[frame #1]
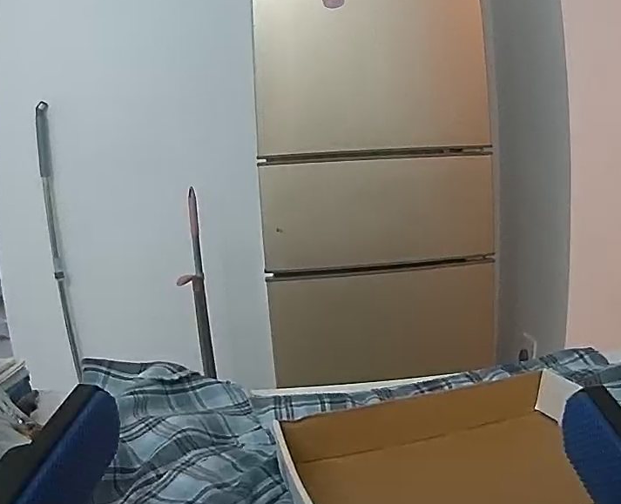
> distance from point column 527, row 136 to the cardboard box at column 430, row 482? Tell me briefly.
Roughly 53.1 inches in a straight line.
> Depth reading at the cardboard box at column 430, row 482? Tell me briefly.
I'd estimate 13.6 inches.
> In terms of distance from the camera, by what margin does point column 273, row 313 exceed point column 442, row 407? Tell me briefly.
Just about 29.7 inches.
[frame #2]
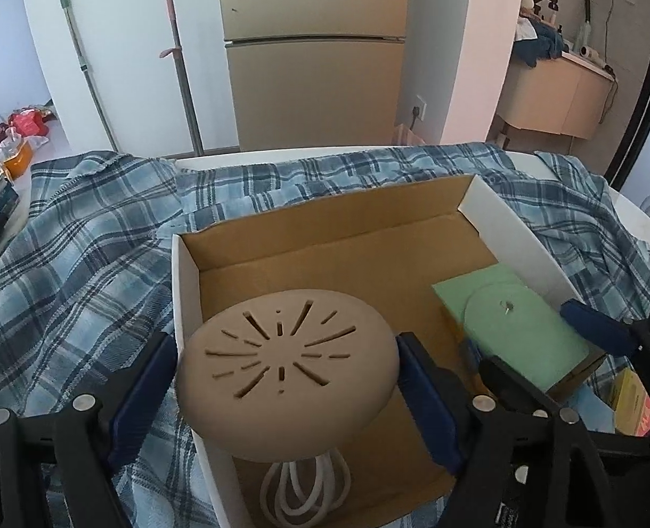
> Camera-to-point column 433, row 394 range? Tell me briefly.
About 3.2 inches from the camera.
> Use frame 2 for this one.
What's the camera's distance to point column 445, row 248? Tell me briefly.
The depth is 9.8 inches.
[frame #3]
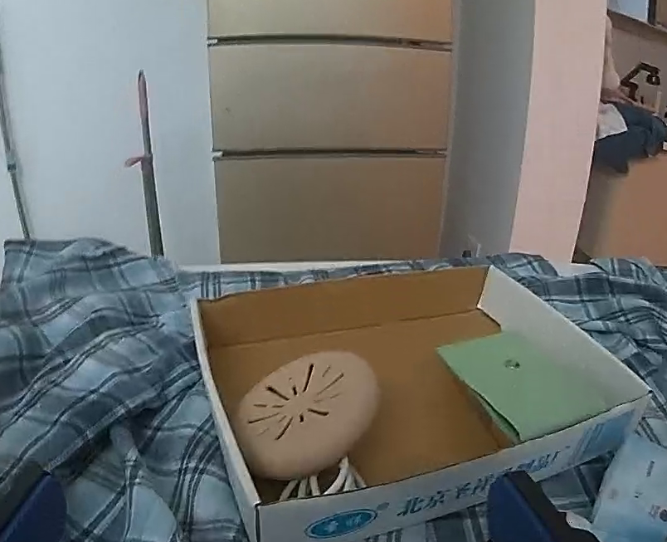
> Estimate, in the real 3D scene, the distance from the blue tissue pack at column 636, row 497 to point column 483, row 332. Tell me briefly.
I get 7.8 inches.
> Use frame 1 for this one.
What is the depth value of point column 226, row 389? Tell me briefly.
The depth is 19.6 inches.
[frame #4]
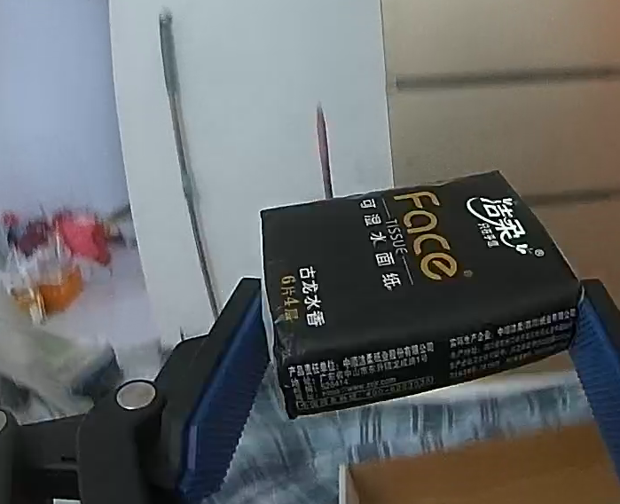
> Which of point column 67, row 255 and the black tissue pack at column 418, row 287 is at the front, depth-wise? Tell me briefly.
Closer: the black tissue pack at column 418, row 287
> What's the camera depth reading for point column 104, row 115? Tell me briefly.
The depth is 135.9 inches.
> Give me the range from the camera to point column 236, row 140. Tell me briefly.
It's 64.6 inches away.
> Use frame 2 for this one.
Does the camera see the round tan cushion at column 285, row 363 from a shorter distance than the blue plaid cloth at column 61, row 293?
yep
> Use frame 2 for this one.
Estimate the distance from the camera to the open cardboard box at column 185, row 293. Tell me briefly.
6.7 inches from the camera.
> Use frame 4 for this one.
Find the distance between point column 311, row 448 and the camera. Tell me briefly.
The camera is 16.6 inches from point column 311, row 448.
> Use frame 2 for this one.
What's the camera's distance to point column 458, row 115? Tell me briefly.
It's roughly 43.4 inches from the lens.
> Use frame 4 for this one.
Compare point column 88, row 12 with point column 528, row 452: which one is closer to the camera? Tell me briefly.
Point column 528, row 452 is nearer.
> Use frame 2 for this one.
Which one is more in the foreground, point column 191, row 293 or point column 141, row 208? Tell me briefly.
Point column 191, row 293.
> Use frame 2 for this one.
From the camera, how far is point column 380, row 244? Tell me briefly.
Roughly 9.7 inches.
